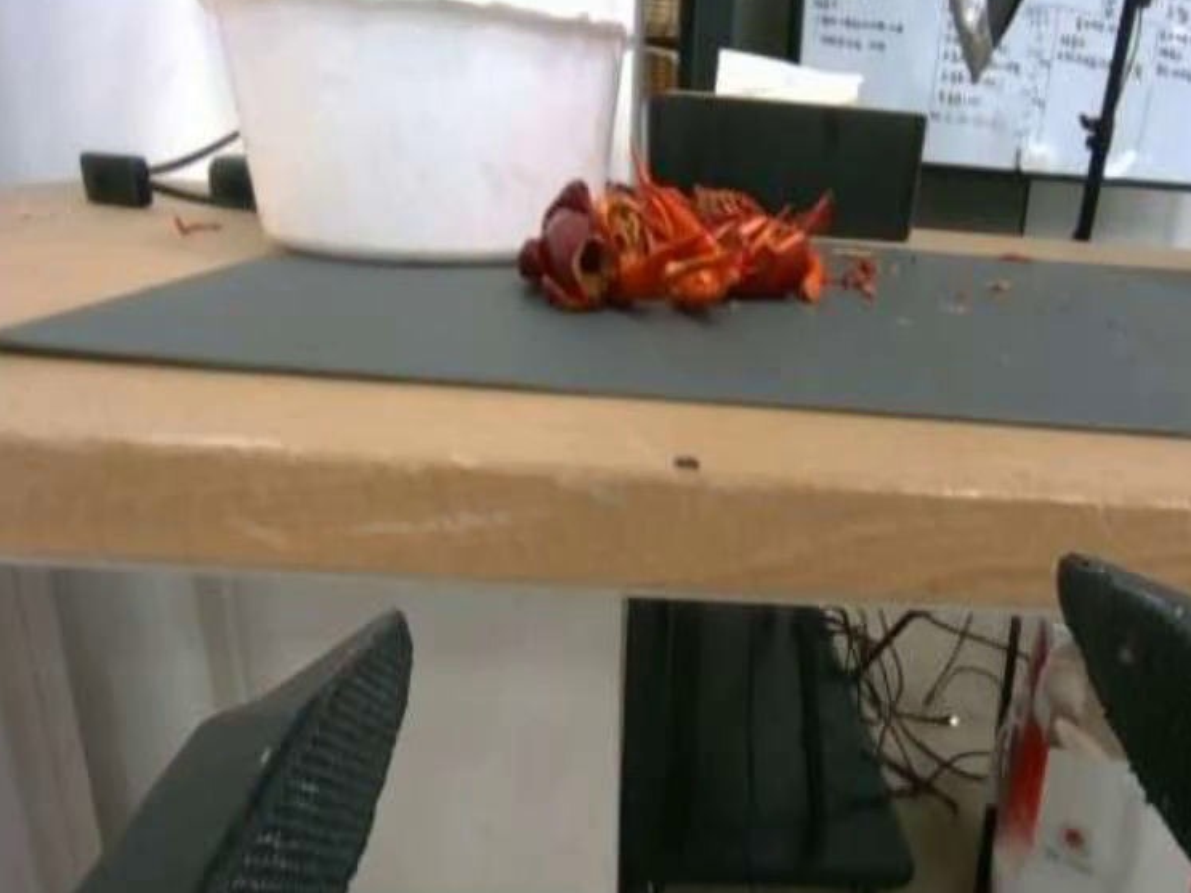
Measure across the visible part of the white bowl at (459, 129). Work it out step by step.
Physical size ≈ 17.5 cm
Edges: (236, 99), (607, 150)
Apparent size = √((607 − 236)² + (150 − 99)²) = 374 px
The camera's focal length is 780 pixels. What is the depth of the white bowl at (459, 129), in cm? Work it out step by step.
Distance from the camera = focal length × physical size / apparent size = 780 × 17.5 / 374 = 36.5 cm
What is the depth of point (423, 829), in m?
1.00
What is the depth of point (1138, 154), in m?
2.47
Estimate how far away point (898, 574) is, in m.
0.18
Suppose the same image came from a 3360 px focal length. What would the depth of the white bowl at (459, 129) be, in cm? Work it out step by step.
Distance from the camera = focal length × physical size / apparent size = 3360 × 17.5 / 374 = 157.2 cm
